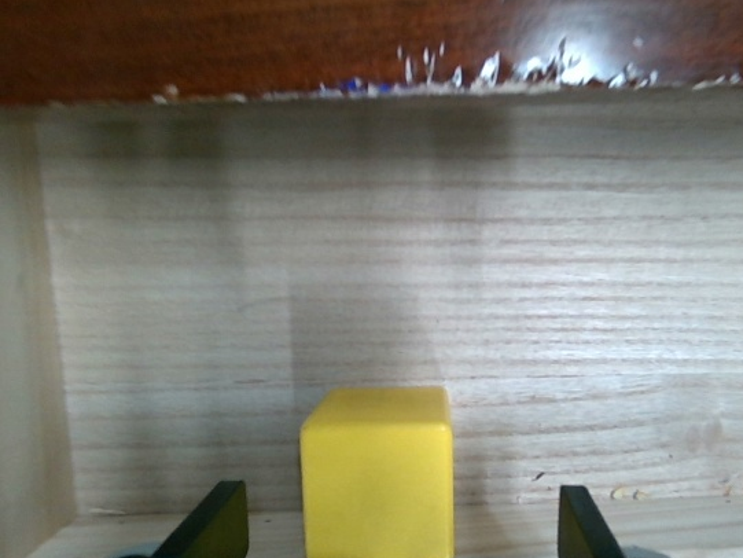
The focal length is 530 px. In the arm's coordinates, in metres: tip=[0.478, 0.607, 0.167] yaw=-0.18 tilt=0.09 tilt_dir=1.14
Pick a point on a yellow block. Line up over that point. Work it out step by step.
Yellow block: at (378, 477)
Where the gripper would land: (409, 484)
Error right in the picture ≈ -0.011 m
Error up in the picture ≈ 0.002 m
Picture right, in the arm's axes = (cos(yaw), sin(yaw)) = (cos(-0.18), sin(-0.18)) = (0.984, -0.179)
Picture up, in the arm's axes = (-sin(yaw), cos(yaw)) = (0.179, 0.984)
Move = error right × picture right + error up × picture up = -0.011 × (0.984, -0.179) + 0.002 × (0.179, 0.984) = (-0.010, 0.004) m
New position = tip + move = (0.478, 0.607) + (-0.010, 0.004) = (0.468, 0.611) m
Distance to move = √((-0.010)² + 0.004²) = 0.011 m
Lined up already (within 0.02 m)? 0.011 < 0.02, so yes
